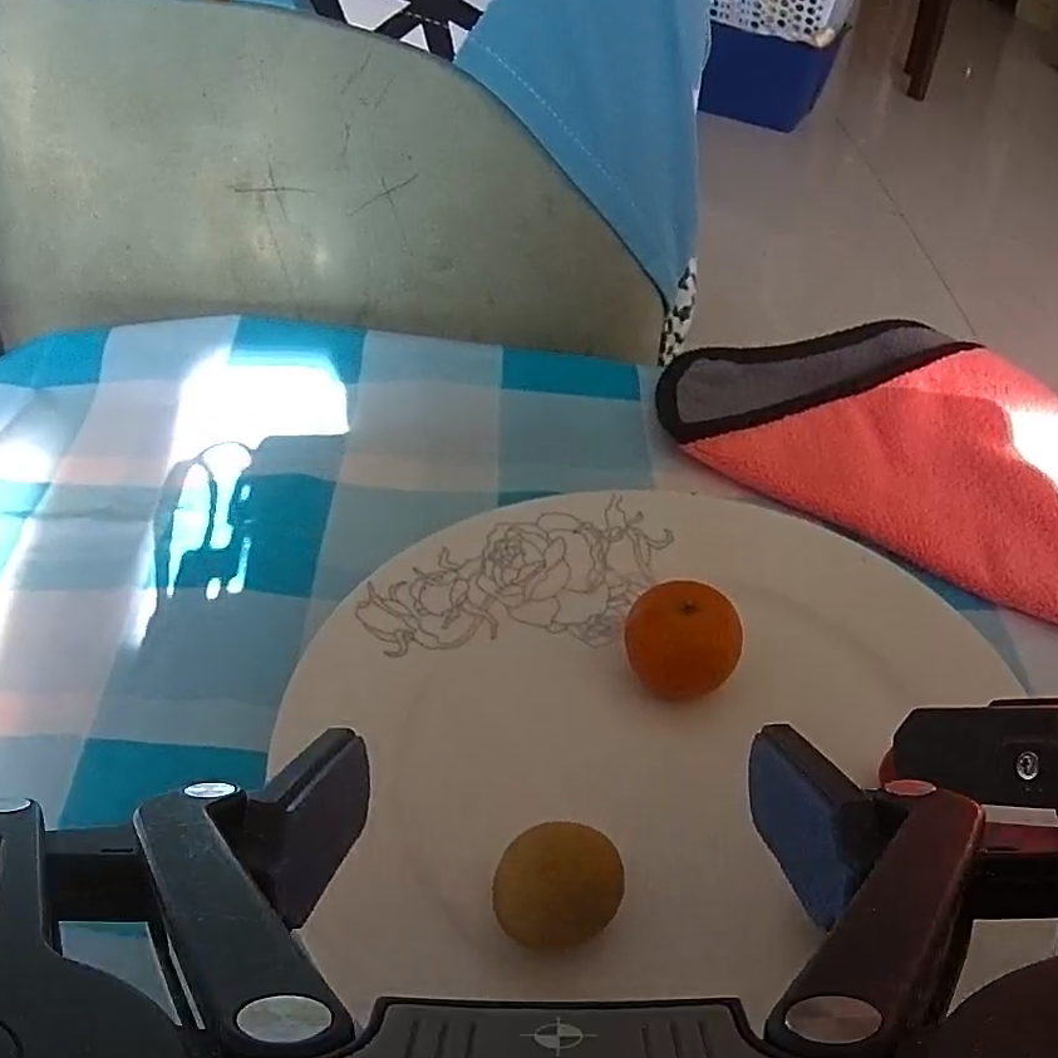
3D dist the round yellow-orange fruit at [557, 885] to the small glossy orange at [683, 640] = 3 inches
the plate depth (from camera) = 9 inches
